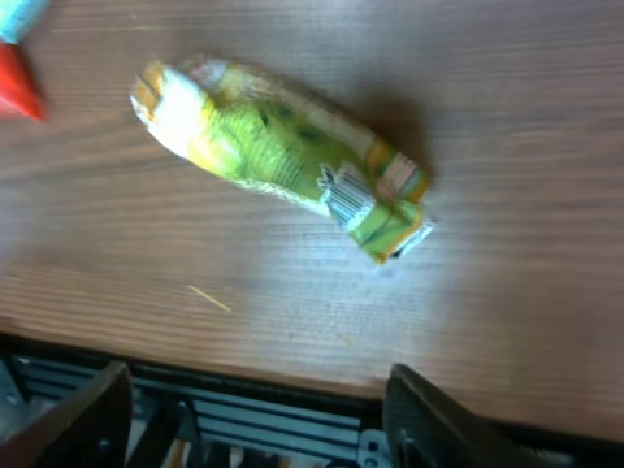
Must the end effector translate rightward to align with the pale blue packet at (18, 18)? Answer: No
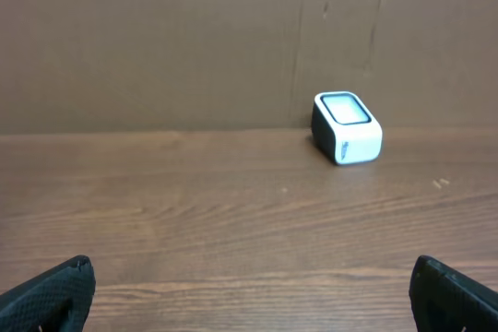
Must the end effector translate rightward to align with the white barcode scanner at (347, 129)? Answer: Yes
